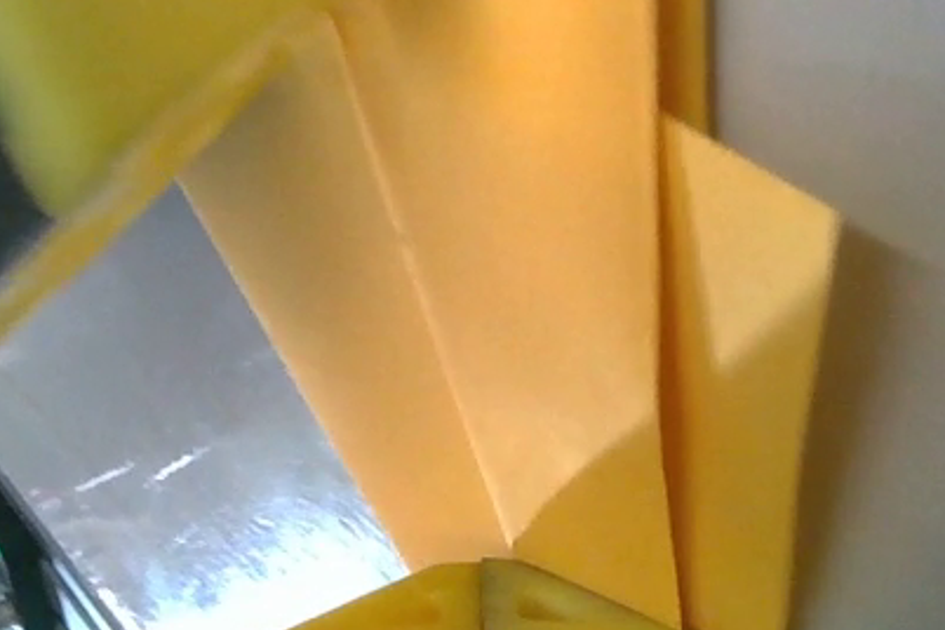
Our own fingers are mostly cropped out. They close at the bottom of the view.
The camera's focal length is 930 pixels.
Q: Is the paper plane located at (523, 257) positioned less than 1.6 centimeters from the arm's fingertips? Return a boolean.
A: false
